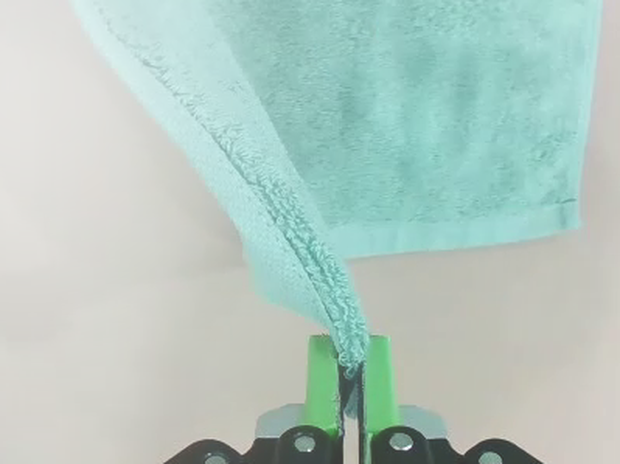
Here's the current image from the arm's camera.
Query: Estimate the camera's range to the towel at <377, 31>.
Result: around 0.243 metres
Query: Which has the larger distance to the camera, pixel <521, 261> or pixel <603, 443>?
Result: pixel <603, 443>
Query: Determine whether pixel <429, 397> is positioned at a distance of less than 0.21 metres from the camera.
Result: nope
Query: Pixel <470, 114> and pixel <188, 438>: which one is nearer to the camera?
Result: pixel <470, 114>
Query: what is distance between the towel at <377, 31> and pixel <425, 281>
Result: around 0.139 metres
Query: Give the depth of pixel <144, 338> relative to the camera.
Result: around 0.293 metres
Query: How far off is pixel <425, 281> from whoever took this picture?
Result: around 0.307 metres
